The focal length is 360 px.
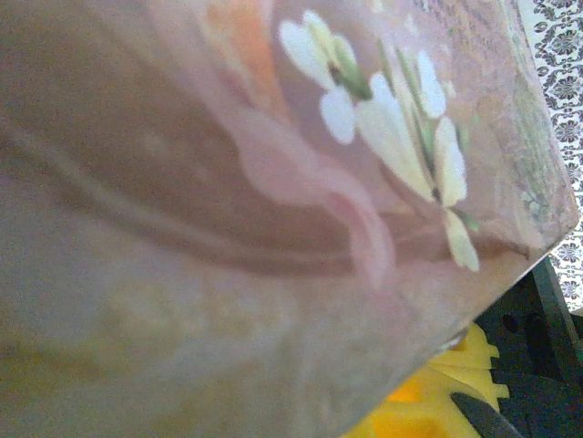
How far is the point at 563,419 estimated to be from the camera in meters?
0.098

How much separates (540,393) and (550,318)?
25 mm

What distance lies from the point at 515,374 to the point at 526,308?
24 mm

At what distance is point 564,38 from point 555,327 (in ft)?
1.822

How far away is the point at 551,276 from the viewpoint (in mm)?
125

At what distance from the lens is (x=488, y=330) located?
0.110m

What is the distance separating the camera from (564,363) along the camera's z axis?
10.4 cm

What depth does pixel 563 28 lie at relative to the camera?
483 millimetres

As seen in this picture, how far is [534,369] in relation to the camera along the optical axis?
0.344 feet

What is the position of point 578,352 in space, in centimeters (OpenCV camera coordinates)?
(9.1, 4.0, 10.9)

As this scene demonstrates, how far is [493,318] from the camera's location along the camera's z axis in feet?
0.370

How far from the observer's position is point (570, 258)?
535 mm

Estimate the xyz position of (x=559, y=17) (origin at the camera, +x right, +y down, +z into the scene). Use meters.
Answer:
(0.373, -0.277, 0.484)

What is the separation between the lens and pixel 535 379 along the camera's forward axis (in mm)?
101

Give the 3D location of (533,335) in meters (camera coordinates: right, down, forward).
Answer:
(0.077, 0.035, 0.110)
